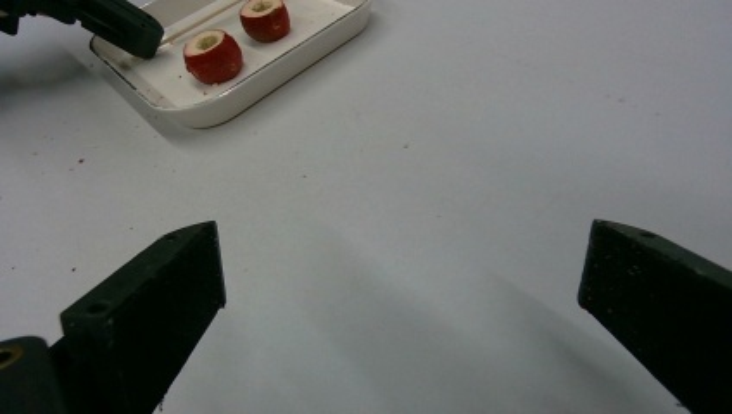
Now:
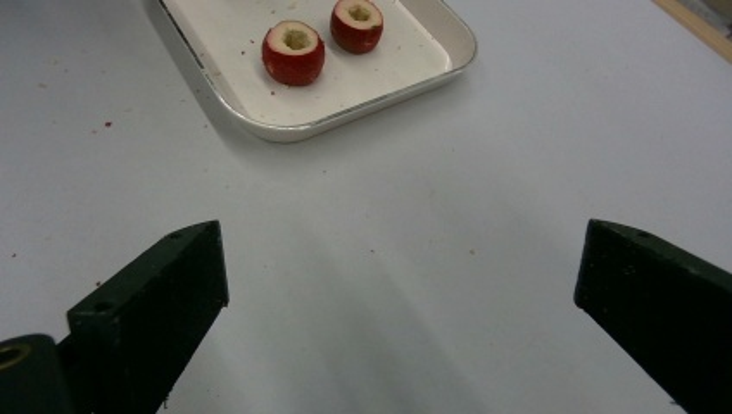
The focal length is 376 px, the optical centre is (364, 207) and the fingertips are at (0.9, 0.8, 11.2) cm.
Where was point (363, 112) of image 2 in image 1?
[281, 72]
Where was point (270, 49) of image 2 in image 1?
[187, 57]
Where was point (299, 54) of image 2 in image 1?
[209, 50]
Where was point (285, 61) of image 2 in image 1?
[201, 60]
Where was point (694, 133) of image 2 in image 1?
out of view
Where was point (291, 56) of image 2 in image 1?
[203, 54]
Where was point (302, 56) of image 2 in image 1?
[212, 50]
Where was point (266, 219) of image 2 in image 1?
[208, 184]
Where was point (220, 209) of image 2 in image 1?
[169, 190]
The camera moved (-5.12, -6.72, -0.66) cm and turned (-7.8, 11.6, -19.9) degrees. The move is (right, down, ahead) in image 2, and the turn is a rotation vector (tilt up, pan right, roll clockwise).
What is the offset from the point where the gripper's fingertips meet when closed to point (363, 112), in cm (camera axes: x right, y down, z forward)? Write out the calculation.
Same point in image 1: (281, 72)
Lens distortion: small
Without the rotation = (281, 72) rotated by (7.8, -11.6, 19.9) degrees = (258, -36)
Parallax in y = -36 - 112 = -148 px
Pixels from centre = -36 - 207 = -243 px
Depth = (focal length × move down - pixels from centre × move ahead) / parallax = (376 × (-6.72) - (-243) × (-0.66)) / (-148) = (-2526.72 - 160.38) / (-148) = -2687.1 / (-148) = 18.2 cm
Right of the camera = (x - centre x) × depth / focal length = (363 - 364) × 18.2 / 376 = 0.0 cm
Down from the camera = (y - centre y) × depth / focal length = (112 - 207) × 18.2 / 376 = -4.6 cm
Offset = (right, down, depth) - fingertips = (0.0, -4.6, 18.2) - (0.9, 0.8, 11.2) = (-0.9, -5.4, 7.0) cm
Would the fingertips close on that exact spot? no
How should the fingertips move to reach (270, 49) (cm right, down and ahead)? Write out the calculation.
Same point in image 1: (187, 57)
Lens distortion: small
Without the rotation = (187, 57) rotated by (7.8, -11.6, 19.9) degrees = (152, -106)
Parallax in y = -106 - 49 = -155 px
Pixels from centre = -106 - 207 = -313 px
Depth = (focal length × move down - pixels from centre × move ahead) / parallax = (376 × (-6.72) - (-313) × (-0.66)) / (-155) = (-2526.72 - 206.58) / (-155) = -2733.3 / (-155) = 17.6 cm
Right of the camera = (x - centre x) × depth / focal length = (270 - 364) × 17.6 / 376 = -4.4 cm
Down from the camera = (y - centre y) × depth / focal length = (49 - 207) × 17.6 / 376 = -7.4 cm
Offset = (right, down, depth) - fingertips = (-4.4, -7.4, 17.6) - (0.9, 0.8, 11.2) = (-5.3, -8.2, 6.4) cm
Would the fingertips close on that exact spot? no
